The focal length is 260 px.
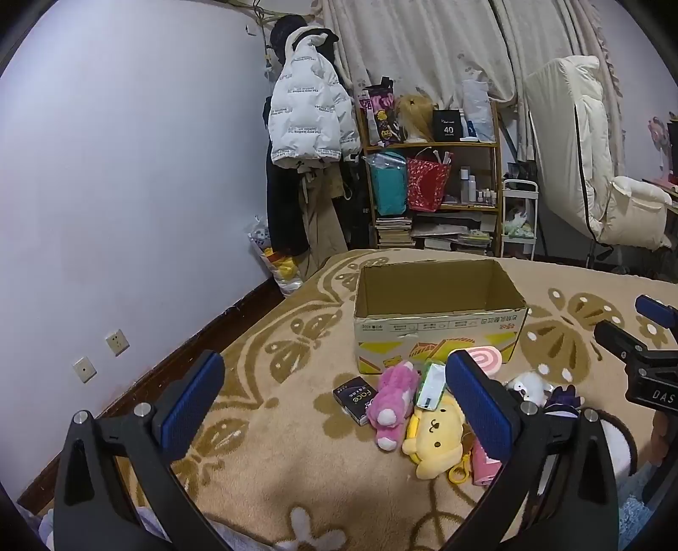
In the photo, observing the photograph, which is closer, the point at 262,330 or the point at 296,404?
the point at 296,404

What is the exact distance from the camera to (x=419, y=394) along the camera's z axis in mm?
270

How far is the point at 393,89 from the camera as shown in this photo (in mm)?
1150

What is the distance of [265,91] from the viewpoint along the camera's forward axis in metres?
1.324

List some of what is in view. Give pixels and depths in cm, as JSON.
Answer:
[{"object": "yellow dog plush", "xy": [434, 437], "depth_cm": 22.8}, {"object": "white fluffy toy", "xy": [528, 386], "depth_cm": 25.4}, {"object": "shelf", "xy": [466, 207], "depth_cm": 116.2}, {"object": "pink swirl cushion", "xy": [483, 358], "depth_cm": 30.0}, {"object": "pink plush", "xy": [392, 403], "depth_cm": 25.1}, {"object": "open cardboard box", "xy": [441, 316], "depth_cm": 30.2}]

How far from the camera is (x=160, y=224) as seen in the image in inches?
37.18

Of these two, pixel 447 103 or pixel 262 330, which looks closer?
pixel 262 330

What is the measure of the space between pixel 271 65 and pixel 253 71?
5.01 inches

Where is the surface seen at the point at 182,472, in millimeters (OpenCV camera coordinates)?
(-206, 264, 230)

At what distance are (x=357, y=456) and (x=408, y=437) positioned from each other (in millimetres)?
64

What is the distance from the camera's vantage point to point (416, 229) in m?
1.353

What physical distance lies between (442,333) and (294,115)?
1.003 m

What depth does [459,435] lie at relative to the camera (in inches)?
8.88

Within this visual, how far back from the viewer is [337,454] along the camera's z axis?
0.261 metres

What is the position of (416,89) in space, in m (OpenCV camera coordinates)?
(0.451, -1.039, 1.127)

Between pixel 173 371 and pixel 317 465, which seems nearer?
pixel 317 465

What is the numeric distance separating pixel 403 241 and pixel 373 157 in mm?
470

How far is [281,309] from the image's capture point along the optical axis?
0.598 metres
